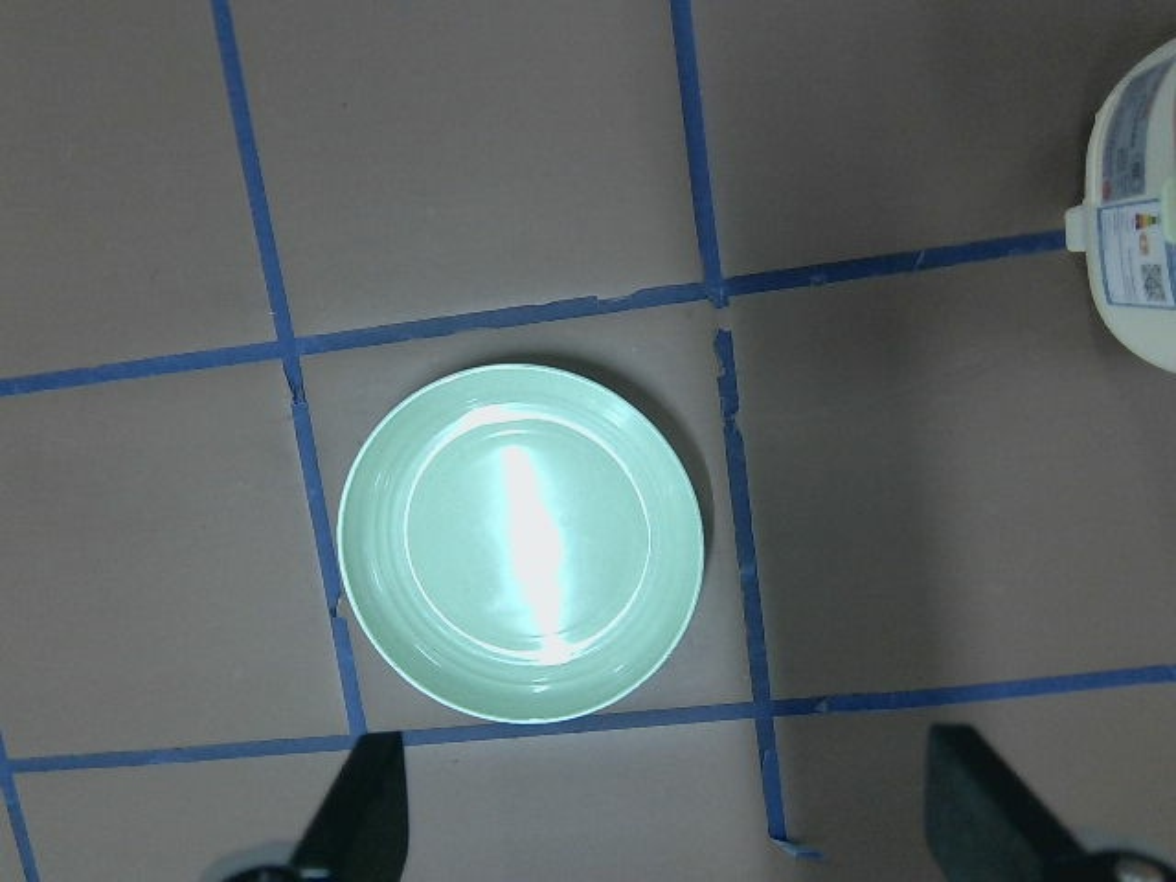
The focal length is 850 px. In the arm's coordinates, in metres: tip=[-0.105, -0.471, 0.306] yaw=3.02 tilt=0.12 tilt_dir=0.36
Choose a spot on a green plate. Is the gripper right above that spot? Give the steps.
Green plate: pixel (520, 524)
Going straight down, the gripper lands at: (673, 460)
Gap right in the picture ≈ -0.087 m
Gap up in the picture ≈ -0.040 m
Picture right, in the arm's axes = (cos(yaw), sin(yaw)) = (cos(3.02), sin(3.02)) = (-0.993, 0.121)
Picture up, in the arm's axes = (-sin(yaw), cos(yaw)) = (-0.121, -0.993)
Move = gap right * picture right + gap up * picture up = -0.087 * (-0.993, 0.121) + (-0.040) * (-0.121, -0.993) = (0.091, 0.029) m
Goal = tip + move = (-0.105, -0.471) + (0.091, 0.029) = (-0.014, -0.442) m
Length of the move = sqrt(0.091^2 + 0.029^2) = 0.096 m
Lined up (within 0.02 m)? 0.096 >= 0.02, so no
